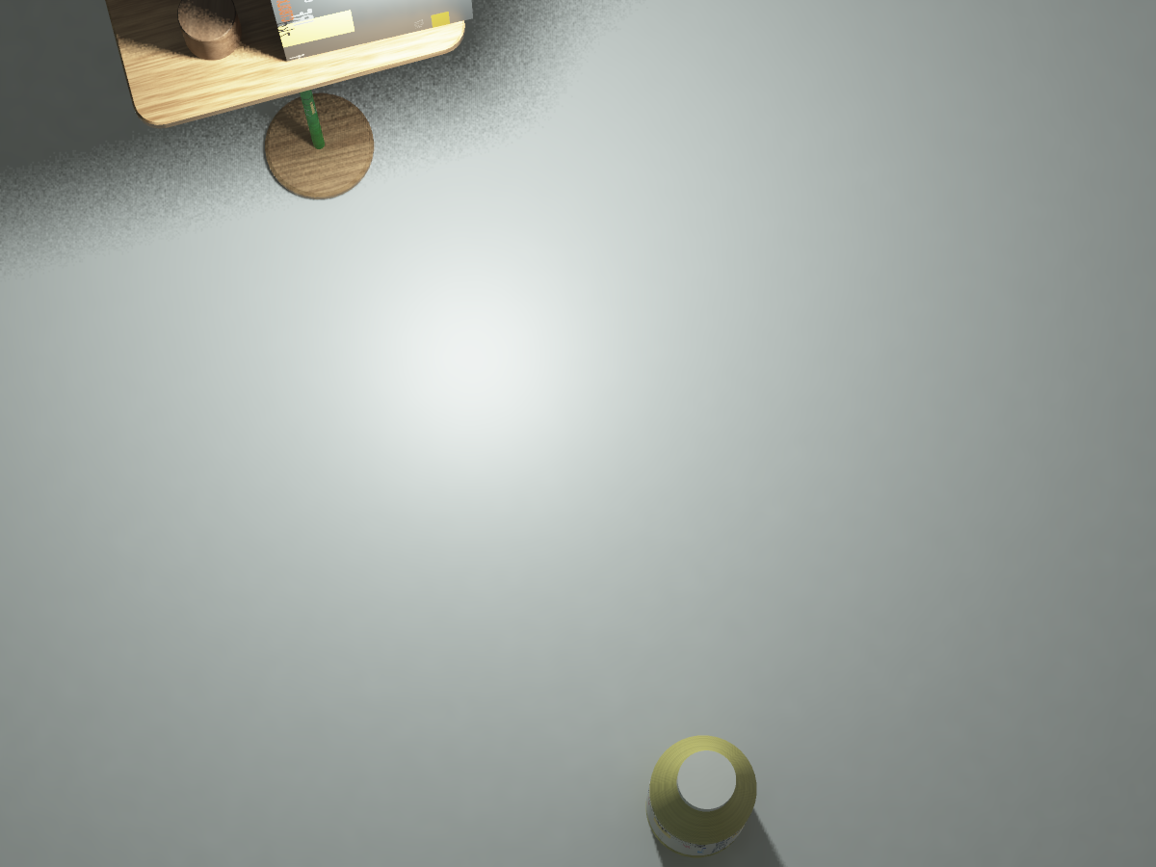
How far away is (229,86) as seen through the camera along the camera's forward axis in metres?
1.60

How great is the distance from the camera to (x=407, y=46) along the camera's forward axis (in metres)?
1.61

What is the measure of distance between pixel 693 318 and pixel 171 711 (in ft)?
1.21

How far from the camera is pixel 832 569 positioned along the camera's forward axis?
70.88 inches

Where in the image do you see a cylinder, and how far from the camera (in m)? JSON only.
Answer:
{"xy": [210, 27], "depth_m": 1.581}

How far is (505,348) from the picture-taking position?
182.7 centimetres

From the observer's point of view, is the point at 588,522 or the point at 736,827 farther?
the point at 588,522

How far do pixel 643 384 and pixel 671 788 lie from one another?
0.887 ft

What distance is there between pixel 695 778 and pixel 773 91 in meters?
0.44

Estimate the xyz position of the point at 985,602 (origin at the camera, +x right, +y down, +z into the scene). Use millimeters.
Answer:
(229, 95, 1797)

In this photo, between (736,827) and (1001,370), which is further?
(1001,370)

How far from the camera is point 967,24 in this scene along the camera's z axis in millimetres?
1869

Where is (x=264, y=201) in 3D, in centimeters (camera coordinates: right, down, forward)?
(-18.1, -13.4, 184.5)

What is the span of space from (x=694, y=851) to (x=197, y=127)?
1.673 ft

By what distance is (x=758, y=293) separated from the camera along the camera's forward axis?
6.018 ft

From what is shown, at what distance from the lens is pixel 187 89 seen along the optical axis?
63.19 inches

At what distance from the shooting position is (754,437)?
1816 mm
